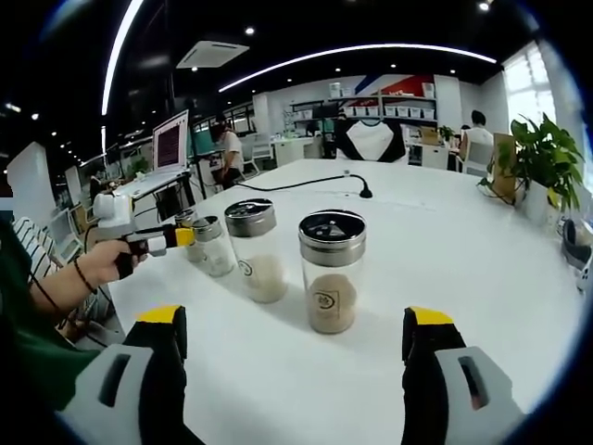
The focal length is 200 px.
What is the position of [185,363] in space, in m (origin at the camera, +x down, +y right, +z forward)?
(0.155, -0.119, 0.146)

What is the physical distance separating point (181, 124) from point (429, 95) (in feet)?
16.383

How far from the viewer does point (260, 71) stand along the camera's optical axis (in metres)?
3.485

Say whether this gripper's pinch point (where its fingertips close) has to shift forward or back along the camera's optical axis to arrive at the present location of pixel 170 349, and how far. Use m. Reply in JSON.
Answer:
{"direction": "back", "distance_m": 0.072}

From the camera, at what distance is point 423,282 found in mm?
218

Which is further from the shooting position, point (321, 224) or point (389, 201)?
point (389, 201)

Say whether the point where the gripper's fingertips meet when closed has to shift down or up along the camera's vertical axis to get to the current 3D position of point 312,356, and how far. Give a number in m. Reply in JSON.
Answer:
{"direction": "down", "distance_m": 0.077}

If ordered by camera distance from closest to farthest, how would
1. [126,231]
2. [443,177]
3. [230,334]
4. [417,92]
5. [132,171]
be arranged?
[230,334], [126,231], [443,177], [132,171], [417,92]

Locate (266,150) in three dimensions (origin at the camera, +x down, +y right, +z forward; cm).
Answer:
(-132.5, -52.9, 343.8)

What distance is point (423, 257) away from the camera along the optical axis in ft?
0.862

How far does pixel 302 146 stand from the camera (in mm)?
3562

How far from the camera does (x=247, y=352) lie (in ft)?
0.547

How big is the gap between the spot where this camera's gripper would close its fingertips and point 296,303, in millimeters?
109

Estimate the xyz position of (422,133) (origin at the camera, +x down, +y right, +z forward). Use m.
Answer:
(-1.225, 1.766, 2.096)

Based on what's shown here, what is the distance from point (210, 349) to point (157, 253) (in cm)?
17.6

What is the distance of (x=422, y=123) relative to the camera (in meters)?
3.389

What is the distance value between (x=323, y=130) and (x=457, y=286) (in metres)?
3.979

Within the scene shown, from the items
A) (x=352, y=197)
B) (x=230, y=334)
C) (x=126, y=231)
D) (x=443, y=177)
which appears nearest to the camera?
(x=230, y=334)

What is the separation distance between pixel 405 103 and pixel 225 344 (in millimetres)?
5266

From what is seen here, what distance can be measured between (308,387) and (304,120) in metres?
5.851

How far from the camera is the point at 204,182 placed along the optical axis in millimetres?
2064

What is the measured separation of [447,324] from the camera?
6.8cm

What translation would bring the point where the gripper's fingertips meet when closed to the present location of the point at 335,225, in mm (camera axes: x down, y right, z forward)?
(-53, 20, 19)

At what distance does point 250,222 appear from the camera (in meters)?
0.185

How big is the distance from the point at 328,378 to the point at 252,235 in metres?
0.159

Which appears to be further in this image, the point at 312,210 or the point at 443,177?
the point at 443,177
